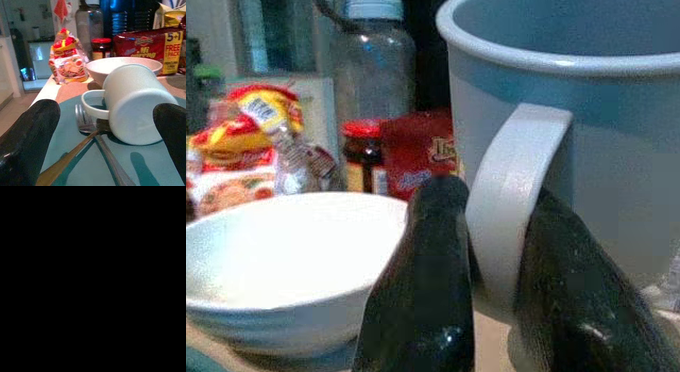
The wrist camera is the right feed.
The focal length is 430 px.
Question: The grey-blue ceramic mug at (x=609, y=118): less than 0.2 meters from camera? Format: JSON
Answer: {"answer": true}

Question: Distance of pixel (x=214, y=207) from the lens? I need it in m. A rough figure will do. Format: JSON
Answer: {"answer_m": 0.38}

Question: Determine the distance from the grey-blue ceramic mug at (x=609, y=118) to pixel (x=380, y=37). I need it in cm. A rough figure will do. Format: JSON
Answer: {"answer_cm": 38}

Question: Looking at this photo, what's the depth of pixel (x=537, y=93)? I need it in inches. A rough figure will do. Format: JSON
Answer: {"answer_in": 4}

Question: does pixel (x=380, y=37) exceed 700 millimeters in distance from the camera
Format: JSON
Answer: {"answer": false}

